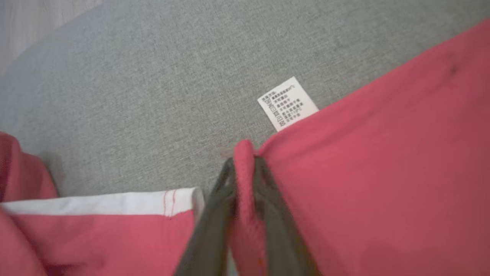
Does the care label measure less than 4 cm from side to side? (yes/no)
Yes.

